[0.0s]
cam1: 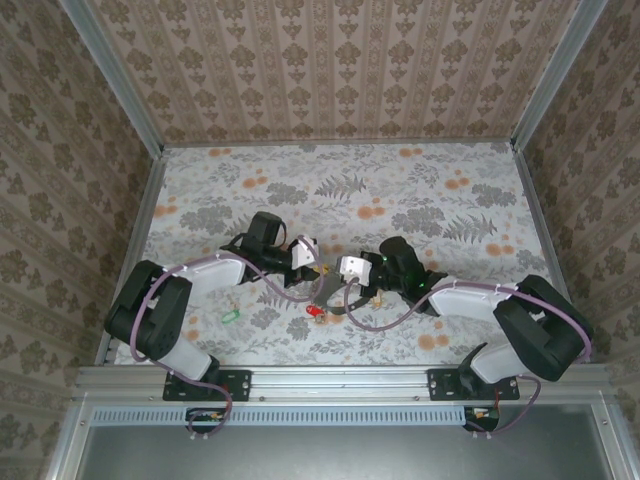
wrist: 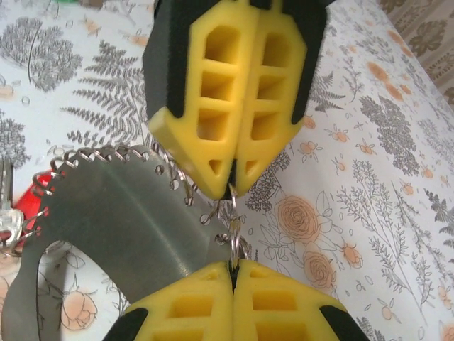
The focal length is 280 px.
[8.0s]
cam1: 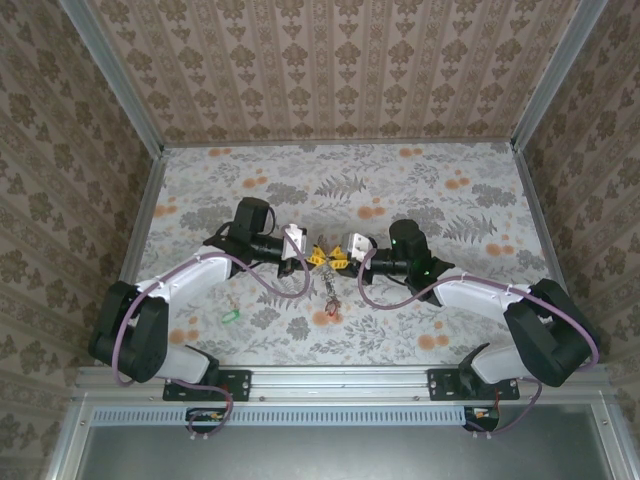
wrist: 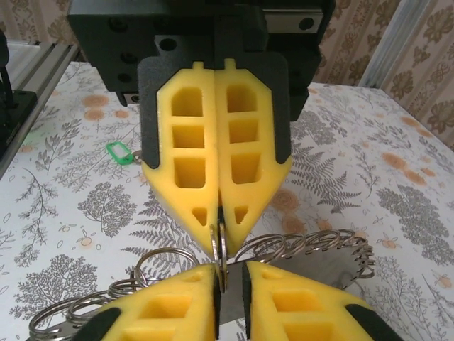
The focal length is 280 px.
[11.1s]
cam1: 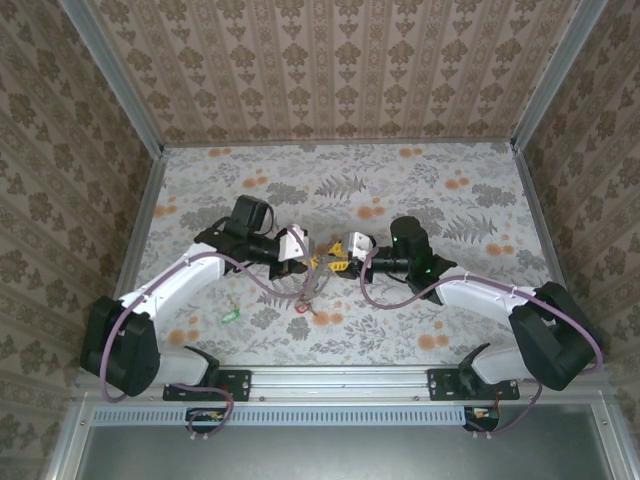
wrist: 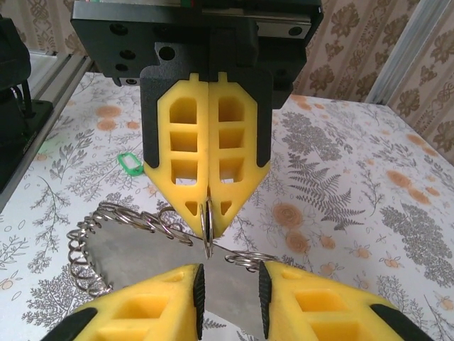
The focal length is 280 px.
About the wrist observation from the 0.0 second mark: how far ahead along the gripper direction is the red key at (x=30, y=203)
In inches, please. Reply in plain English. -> Estimated 2.4 inches.
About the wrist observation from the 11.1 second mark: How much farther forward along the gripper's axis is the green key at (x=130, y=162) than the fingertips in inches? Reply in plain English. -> It's 10.9 inches.
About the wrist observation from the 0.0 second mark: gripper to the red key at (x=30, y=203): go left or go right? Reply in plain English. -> Left, I think.
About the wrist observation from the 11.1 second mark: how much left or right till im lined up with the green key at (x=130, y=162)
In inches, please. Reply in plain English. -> 5.2 inches left, roughly.
